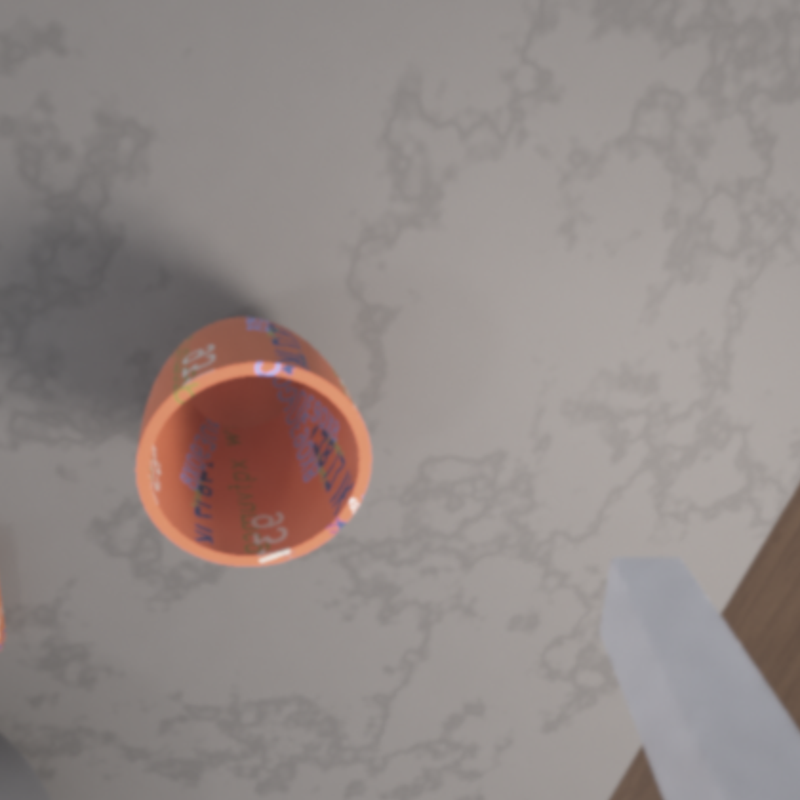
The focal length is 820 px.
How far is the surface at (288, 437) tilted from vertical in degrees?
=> 17
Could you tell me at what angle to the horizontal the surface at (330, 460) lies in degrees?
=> 85
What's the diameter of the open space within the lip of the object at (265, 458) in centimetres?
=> 6
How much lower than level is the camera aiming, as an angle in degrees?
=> 61
